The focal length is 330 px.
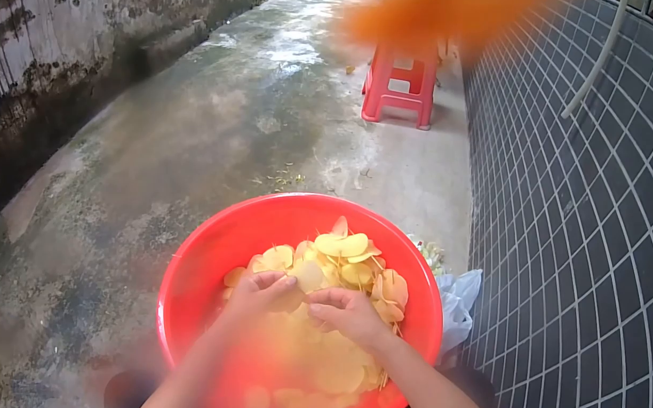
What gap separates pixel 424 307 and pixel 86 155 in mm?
1662

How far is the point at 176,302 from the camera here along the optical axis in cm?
54.4

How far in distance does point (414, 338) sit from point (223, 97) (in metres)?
1.69

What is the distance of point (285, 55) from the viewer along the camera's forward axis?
2.35 meters

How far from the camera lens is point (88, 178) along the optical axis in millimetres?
1244

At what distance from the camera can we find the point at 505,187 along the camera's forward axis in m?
1.01

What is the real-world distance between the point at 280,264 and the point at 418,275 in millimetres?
297

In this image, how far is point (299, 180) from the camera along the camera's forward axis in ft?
4.58

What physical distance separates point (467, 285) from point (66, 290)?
1365 mm

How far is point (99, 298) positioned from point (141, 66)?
162.0 centimetres

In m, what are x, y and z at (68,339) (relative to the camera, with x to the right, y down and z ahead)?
(-0.812, 0.451, 0.741)

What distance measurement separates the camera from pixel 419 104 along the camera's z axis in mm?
1697

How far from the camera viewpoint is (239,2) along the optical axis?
2.93 metres

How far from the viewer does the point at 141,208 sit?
117.9 centimetres

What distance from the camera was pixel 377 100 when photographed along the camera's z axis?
5.552 feet

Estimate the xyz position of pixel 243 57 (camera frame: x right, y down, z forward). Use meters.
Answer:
(-0.614, -1.119, 2.261)

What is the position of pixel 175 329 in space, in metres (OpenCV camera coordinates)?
(-0.264, 0.228, 0.510)
